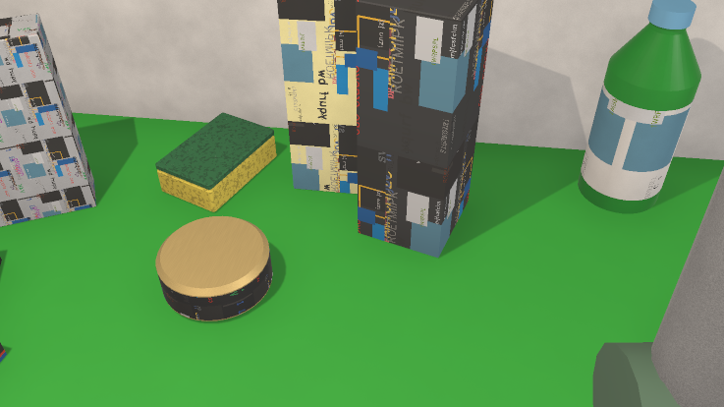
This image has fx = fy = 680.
Question: farther from camera: pixel [704, 94] than the bottle at [641, 111]?
Answer: yep

Question: farther from camera: pixel [383, 125] than pixel [637, 182]?
Answer: nope

Question: farther from camera: pixel [108, 51] than pixel [225, 330]?
Answer: yep

Question: Estimate the distance from the camera to the can at [214, 268].
Answer: about 0.492 m

